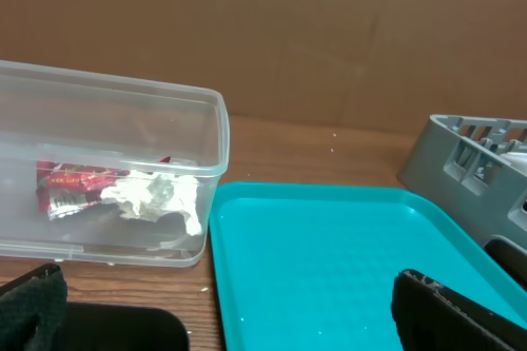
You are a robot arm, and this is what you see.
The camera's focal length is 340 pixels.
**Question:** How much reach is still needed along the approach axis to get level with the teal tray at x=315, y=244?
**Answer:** It's 217 millimeters.

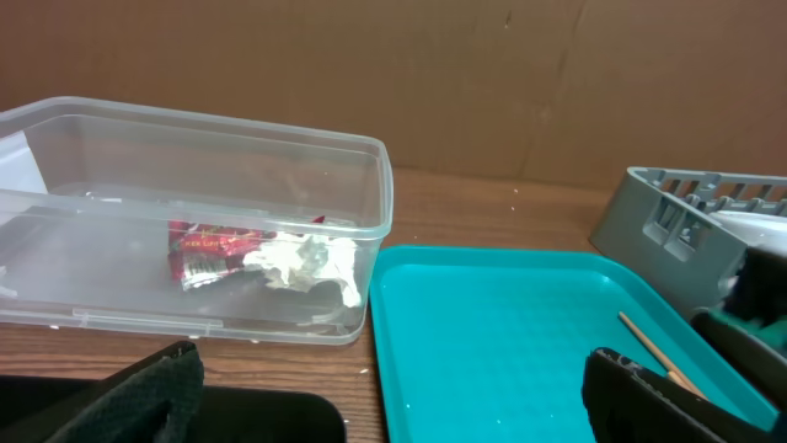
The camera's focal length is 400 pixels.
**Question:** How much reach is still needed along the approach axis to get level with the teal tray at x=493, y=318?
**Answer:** It's 217 millimeters.

